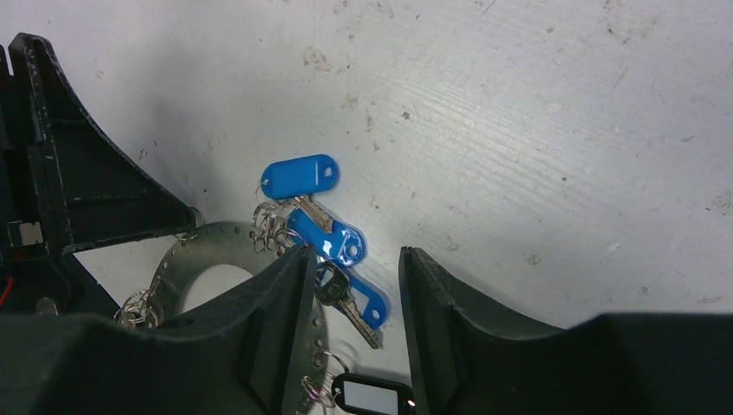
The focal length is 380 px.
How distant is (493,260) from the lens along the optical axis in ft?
0.583

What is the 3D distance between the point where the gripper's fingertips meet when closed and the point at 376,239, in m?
0.052

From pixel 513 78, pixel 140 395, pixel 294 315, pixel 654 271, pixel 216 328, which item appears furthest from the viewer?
pixel 513 78

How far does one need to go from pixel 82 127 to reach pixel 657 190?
0.876 feet

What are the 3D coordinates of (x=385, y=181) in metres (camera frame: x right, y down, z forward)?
(0.011, -0.014, 0.200)

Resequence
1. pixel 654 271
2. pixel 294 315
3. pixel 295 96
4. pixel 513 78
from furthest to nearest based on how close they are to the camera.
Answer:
1. pixel 295 96
2. pixel 513 78
3. pixel 654 271
4. pixel 294 315

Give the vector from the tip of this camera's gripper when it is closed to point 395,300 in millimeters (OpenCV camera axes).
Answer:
(20, 31, 47)

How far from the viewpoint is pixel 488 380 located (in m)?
0.054

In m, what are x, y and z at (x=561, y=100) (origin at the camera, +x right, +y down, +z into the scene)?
(0.089, -0.048, 0.168)

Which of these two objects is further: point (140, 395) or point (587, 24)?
point (587, 24)

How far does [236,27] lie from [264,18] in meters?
0.022

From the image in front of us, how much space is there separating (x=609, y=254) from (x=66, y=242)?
0.242m

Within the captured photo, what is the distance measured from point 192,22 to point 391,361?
25.4cm

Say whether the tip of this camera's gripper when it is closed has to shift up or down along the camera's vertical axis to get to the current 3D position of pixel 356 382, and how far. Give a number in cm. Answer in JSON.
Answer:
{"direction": "down", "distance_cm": 7.3}

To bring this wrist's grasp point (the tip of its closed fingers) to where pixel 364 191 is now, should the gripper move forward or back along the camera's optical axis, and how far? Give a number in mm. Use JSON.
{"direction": "forward", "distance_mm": 55}

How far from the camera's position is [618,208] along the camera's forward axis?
159 mm

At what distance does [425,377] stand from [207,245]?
0.188 m

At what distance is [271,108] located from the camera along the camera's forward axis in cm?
22.9

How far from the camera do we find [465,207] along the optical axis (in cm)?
18.3

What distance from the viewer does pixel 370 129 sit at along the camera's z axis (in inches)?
8.02

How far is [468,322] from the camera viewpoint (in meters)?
0.072

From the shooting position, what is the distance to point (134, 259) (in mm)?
274

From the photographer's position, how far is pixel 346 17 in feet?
0.692

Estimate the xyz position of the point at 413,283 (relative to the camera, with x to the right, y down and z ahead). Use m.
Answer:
(0.015, 0.024, 0.117)

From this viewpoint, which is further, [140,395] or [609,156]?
[609,156]

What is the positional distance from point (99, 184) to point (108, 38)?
16.6 cm

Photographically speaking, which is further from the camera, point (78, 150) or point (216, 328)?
point (78, 150)
